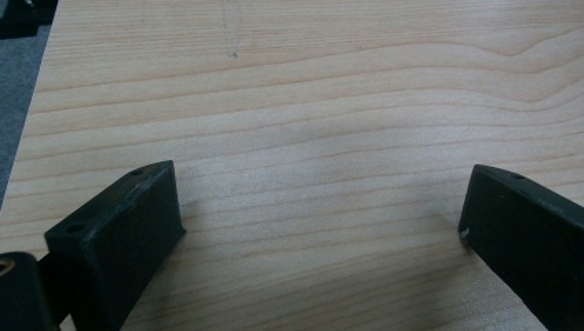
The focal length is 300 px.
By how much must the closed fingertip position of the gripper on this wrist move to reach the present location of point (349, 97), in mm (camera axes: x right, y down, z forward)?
(13, -35, 6)

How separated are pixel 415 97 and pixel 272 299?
9.3 centimetres

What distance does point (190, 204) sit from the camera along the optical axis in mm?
100

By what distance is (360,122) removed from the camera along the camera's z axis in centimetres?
11.5

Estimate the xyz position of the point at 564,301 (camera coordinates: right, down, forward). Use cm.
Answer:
(5.5, 2.7, 6.0)

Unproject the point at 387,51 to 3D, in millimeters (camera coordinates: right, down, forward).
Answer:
(42, -50, 130)

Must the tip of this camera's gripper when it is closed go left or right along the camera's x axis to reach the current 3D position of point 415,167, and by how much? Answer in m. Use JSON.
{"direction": "right", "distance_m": 0.034}

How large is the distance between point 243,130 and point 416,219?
6.9 cm

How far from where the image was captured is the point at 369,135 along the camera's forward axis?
112mm

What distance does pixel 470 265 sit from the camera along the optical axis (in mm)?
93

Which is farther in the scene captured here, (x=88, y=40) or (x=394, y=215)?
(x=88, y=40)

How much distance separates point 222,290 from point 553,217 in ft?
0.275

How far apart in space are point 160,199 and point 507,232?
0.086m

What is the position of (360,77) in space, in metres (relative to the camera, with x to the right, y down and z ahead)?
(0.028, -0.036, 0.124)

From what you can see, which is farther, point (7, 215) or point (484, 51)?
point (484, 51)

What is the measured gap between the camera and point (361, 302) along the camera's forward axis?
8.8cm

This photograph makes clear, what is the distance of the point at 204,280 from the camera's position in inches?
3.55

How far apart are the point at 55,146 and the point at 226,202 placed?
6.8cm

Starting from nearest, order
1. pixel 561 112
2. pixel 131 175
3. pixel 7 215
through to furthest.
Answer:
pixel 131 175 → pixel 7 215 → pixel 561 112

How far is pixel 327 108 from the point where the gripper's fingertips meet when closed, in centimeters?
3.0

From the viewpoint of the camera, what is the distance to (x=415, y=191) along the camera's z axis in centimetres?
10.3

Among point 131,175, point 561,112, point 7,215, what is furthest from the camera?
point 561,112

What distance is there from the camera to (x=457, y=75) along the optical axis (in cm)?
12.5

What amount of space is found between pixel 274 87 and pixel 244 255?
0.218 ft

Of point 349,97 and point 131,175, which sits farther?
point 349,97

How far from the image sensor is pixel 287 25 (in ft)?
0.448

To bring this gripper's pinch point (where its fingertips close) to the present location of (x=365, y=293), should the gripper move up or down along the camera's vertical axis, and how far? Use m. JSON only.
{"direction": "down", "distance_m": 0.030}
